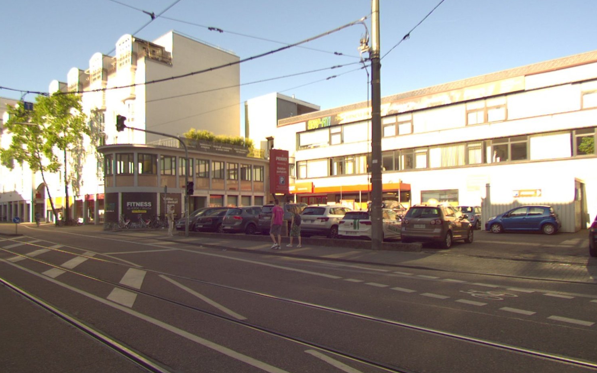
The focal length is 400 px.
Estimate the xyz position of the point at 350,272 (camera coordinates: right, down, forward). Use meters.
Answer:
(1.40, 2.27, 10.90)

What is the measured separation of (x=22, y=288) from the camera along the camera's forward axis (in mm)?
8164

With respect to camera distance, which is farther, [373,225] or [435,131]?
[435,131]

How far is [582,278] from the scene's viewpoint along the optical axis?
9.52 m

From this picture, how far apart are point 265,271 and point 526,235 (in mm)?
16590

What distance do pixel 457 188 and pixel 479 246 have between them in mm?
16297

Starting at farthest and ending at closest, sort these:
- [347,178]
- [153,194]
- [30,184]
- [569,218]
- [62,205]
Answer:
[30,184] → [62,205] → [347,178] → [153,194] → [569,218]

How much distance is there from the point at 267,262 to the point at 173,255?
15.0ft

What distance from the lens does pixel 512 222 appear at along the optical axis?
2124cm

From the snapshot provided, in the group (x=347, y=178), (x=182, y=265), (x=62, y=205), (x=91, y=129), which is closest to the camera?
(x=182, y=265)

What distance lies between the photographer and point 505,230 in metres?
21.4

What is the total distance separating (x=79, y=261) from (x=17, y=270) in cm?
260

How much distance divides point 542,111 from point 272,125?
2567cm

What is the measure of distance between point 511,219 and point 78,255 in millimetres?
20641

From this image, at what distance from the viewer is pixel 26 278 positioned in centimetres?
946

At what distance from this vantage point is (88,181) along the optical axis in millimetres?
46355

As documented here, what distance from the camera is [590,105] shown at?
88.2 ft

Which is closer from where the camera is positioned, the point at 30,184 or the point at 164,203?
the point at 164,203

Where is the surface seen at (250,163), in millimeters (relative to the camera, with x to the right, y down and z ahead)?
(-4799, -2192, 39689)

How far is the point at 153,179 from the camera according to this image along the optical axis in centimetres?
3194

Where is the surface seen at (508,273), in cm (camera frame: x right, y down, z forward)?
(540, 218, 1050)

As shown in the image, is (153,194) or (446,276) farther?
(153,194)

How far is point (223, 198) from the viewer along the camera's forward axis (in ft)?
122
